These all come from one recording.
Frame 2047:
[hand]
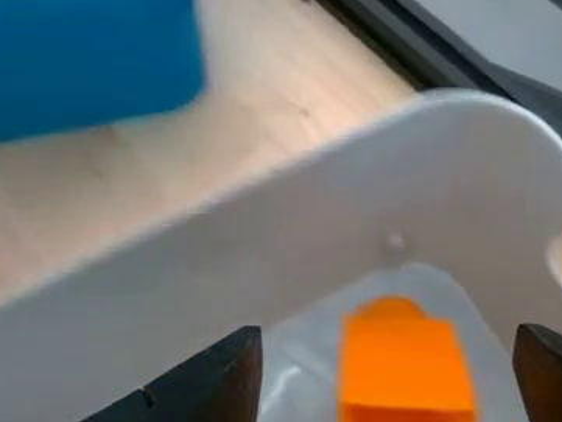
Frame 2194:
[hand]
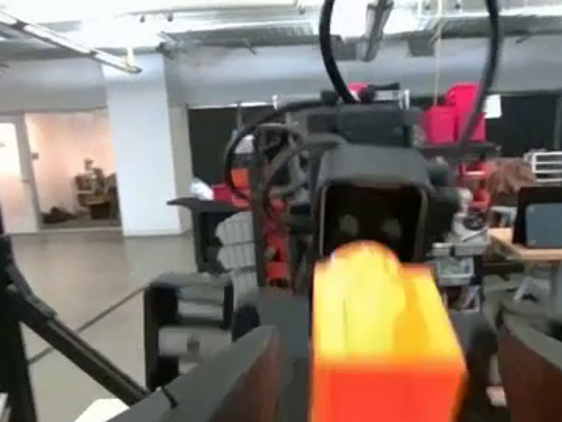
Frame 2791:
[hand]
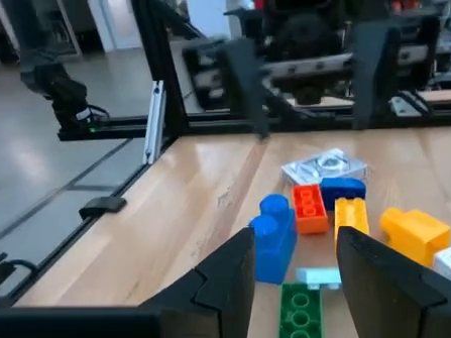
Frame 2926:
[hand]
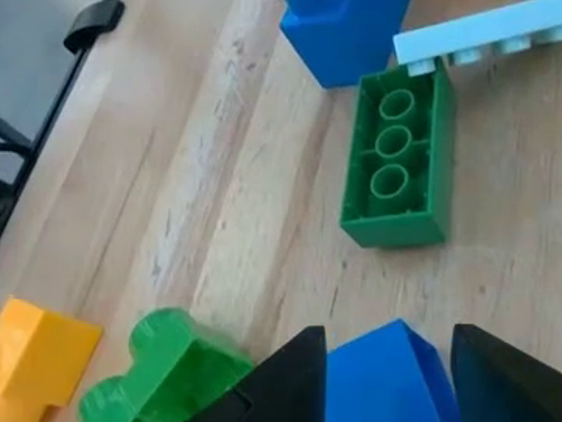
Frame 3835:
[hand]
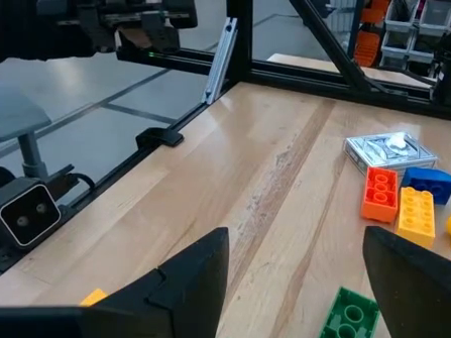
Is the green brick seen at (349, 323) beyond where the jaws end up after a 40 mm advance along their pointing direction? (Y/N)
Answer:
Y
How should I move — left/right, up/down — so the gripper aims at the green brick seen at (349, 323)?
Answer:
48 mm to the right, 112 mm down
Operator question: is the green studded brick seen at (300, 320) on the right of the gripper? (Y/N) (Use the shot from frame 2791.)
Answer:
Y
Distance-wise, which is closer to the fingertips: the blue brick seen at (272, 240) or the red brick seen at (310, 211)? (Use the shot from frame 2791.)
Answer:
the blue brick
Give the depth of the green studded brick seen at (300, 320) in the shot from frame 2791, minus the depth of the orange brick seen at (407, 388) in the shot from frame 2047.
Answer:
127 mm
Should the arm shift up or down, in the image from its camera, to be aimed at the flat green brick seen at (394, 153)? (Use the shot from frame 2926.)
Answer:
up
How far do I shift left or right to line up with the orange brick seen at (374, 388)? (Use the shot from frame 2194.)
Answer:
3 mm to the left
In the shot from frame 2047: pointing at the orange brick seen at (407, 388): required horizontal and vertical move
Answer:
5 mm to the right, 12 mm down
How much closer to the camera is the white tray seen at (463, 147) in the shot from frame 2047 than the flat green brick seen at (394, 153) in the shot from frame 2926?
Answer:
54 mm
